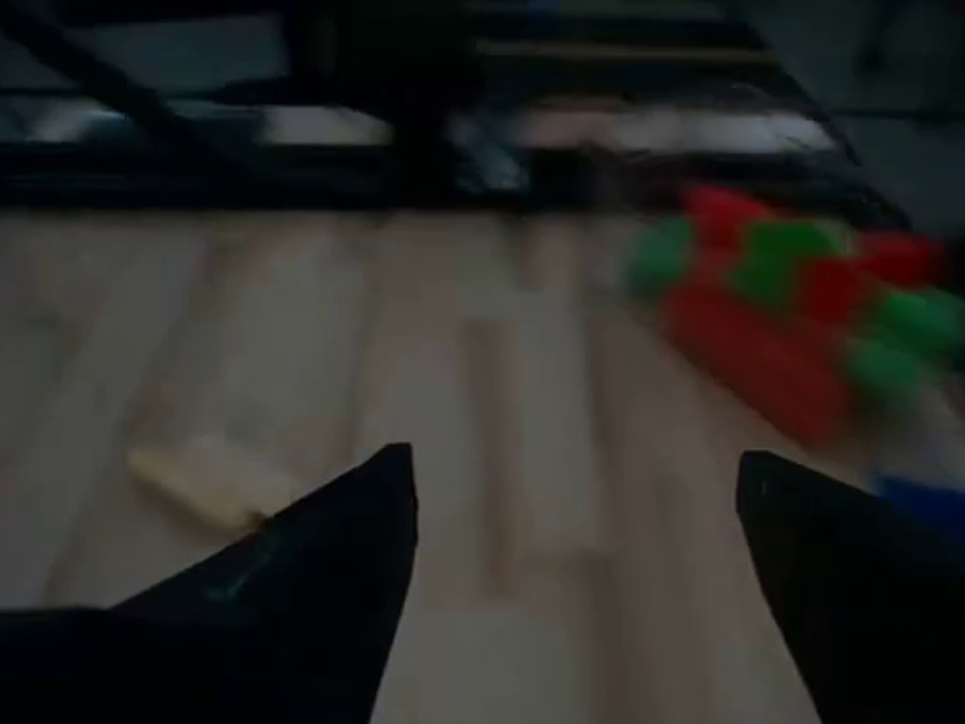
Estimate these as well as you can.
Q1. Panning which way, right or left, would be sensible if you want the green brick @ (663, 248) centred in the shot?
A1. right

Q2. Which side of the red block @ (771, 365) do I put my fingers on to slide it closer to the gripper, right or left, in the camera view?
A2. right

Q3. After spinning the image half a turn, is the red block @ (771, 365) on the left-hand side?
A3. yes

